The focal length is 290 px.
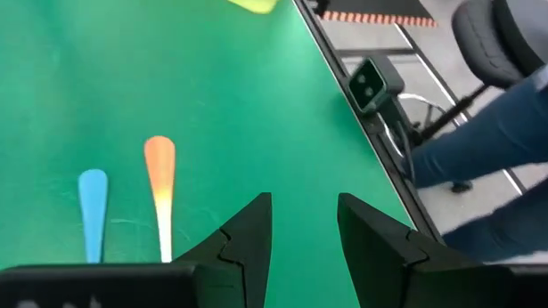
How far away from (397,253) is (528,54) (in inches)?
41.34

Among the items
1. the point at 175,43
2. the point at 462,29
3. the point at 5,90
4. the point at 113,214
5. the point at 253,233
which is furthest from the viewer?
the point at 462,29

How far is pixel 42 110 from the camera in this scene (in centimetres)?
22.4

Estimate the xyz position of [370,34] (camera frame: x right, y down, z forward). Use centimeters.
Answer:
(65.8, -81.8, 195.4)

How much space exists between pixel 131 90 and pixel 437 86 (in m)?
2.037

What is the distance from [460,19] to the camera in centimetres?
93.0

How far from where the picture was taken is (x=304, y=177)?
0.255 metres

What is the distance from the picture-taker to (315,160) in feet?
0.878

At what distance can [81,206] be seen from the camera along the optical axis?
0.196m

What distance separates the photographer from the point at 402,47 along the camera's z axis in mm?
1979

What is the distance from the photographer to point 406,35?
2082mm

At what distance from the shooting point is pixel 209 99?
0.272 metres

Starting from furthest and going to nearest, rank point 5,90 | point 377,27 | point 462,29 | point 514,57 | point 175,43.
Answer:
1. point 377,27
2. point 462,29
3. point 514,57
4. point 175,43
5. point 5,90

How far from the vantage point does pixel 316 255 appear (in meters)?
0.222

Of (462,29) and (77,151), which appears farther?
(462,29)

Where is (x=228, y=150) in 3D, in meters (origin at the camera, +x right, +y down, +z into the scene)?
(-0.039, -0.003, 0.249)

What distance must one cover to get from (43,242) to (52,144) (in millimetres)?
73

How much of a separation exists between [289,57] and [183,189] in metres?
0.197

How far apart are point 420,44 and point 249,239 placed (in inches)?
94.81

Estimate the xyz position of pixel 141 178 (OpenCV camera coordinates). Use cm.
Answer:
(-10.0, 1.8, 21.7)

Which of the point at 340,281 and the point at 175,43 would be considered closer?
the point at 340,281

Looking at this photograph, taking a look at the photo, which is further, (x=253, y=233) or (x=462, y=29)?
(x=462, y=29)

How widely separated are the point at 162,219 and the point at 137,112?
3.84 inches
